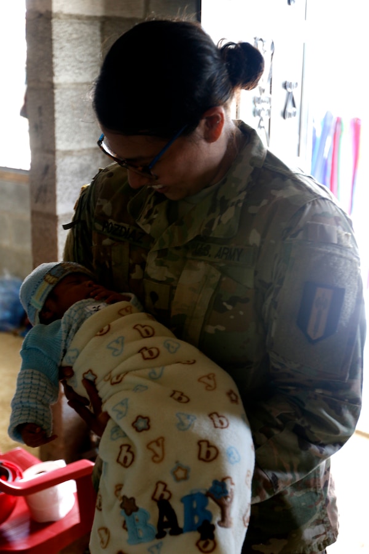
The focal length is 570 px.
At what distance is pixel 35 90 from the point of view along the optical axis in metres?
2.28

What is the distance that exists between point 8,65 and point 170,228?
12.7 feet

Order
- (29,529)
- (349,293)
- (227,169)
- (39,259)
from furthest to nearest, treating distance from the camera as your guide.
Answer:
(39,259) → (29,529) → (227,169) → (349,293)

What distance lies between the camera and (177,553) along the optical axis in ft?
3.13

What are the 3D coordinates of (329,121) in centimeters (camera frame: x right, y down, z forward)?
(70, -75, 276)

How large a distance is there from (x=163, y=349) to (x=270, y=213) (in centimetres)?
35

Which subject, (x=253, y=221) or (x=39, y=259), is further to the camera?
(x=39, y=259)

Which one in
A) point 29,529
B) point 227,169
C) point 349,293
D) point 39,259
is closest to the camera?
point 349,293

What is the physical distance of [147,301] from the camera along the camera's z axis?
1326mm

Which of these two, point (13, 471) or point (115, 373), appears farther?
point (13, 471)

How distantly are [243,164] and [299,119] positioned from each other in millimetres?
1731

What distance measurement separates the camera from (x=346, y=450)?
3.03 meters

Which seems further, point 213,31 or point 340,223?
point 213,31

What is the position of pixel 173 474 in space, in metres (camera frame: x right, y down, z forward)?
(-0.02, 0.35, 1.00)

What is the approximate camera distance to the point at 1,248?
4.55 meters

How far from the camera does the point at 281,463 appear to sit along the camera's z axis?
3.56ft

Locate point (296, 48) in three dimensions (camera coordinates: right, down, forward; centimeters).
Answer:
(52, -106, 267)

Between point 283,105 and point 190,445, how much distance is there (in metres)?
2.03

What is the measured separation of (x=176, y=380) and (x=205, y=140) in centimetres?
48

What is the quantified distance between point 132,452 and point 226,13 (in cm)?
186

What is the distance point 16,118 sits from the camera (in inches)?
182

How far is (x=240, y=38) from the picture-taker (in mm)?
2387

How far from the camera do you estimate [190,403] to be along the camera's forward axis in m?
1.08
